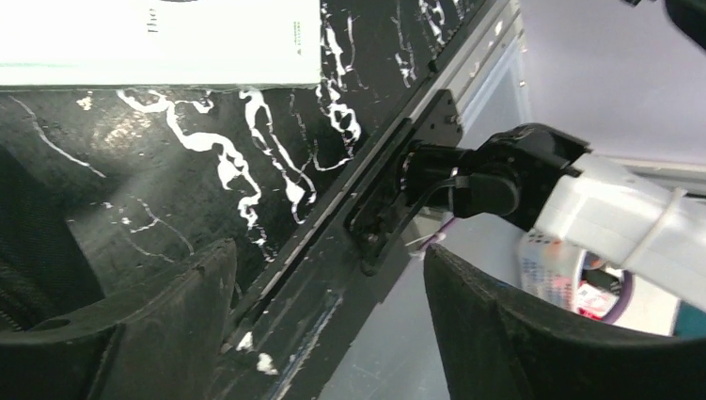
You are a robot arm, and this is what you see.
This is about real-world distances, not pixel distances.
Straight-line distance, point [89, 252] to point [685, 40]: 23.9 inches.
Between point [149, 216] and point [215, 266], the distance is 5.2 inches.
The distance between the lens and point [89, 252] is 8.3 inches.
